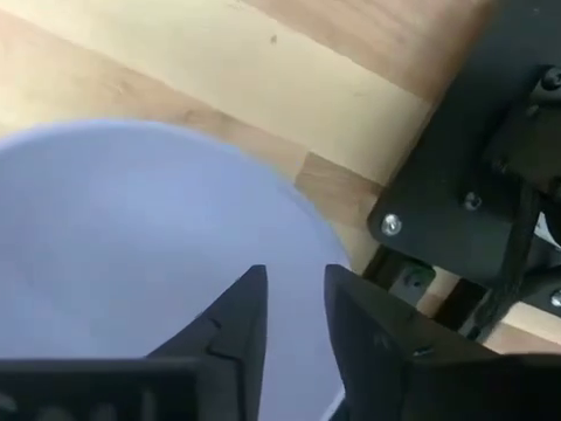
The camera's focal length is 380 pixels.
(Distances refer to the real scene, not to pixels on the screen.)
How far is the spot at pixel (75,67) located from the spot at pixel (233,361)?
0.152 m

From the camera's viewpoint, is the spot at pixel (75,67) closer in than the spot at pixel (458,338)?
no

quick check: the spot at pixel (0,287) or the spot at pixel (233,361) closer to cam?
the spot at pixel (233,361)

